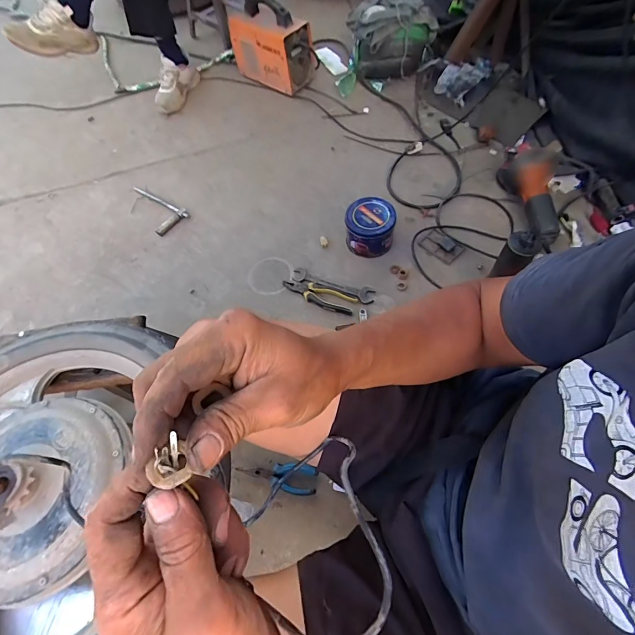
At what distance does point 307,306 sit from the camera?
2.861 ft

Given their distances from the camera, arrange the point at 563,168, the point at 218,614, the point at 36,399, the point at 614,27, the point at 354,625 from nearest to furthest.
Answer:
1. the point at 218,614
2. the point at 354,625
3. the point at 36,399
4. the point at 614,27
5. the point at 563,168

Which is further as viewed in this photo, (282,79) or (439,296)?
(282,79)

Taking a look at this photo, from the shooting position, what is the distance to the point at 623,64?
26.37 inches

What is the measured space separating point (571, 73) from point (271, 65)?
2.514ft

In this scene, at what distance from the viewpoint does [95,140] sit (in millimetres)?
1174

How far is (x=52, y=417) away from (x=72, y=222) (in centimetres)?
79.7

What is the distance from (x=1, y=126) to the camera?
1231 millimetres

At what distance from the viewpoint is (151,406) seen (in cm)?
18.2

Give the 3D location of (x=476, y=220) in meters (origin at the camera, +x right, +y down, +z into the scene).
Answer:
(0.389, -0.236, 0.886)

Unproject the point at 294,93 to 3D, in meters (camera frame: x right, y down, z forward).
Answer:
(-0.070, -0.685, 1.106)

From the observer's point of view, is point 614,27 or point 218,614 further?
point 614,27

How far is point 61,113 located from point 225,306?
3.275ft

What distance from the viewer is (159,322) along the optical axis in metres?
0.921

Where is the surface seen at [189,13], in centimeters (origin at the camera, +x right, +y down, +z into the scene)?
(-43.1, -102.4, 122.1)

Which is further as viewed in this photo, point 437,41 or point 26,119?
point 26,119

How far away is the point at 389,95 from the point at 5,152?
4.060 feet

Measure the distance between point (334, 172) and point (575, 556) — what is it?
0.969 metres

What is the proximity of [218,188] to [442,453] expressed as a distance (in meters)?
0.981

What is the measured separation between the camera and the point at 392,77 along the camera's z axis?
1.026m

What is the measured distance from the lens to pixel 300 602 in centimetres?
35.9

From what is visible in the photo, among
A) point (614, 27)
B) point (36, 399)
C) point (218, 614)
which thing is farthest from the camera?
point (614, 27)

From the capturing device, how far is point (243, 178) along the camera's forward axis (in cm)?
111.6
